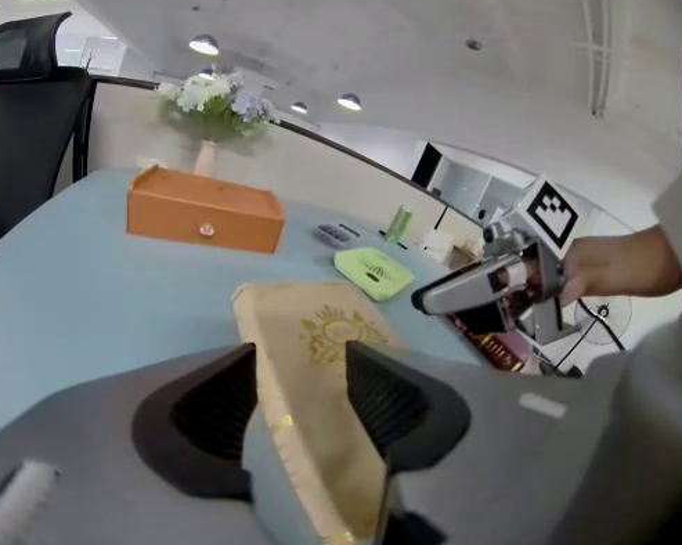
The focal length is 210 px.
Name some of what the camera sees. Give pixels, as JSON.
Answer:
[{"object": "black chair", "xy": [15, 143]}]

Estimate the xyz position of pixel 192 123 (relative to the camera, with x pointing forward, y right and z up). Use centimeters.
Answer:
(38.3, -39.2, 40.0)

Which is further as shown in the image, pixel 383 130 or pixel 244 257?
pixel 383 130

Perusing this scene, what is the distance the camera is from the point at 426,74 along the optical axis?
293.8 cm

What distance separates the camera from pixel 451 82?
273.1 centimetres

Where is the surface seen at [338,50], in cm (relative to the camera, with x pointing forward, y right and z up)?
(278.2, 15.5, 436.8)

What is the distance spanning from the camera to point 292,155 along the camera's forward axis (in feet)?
2.017

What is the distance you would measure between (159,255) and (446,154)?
19.977 ft

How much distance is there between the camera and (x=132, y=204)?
0.609 ft

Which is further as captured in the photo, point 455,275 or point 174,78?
point 174,78

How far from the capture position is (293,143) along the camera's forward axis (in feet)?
1.937

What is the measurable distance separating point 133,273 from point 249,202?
21.3 cm

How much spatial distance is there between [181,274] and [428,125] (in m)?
4.736

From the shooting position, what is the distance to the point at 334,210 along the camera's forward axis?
849 mm

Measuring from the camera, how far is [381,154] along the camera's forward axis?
4.819m

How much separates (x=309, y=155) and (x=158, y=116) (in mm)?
492

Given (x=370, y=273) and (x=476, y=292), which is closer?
(x=476, y=292)

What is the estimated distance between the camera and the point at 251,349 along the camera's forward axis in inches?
3.63
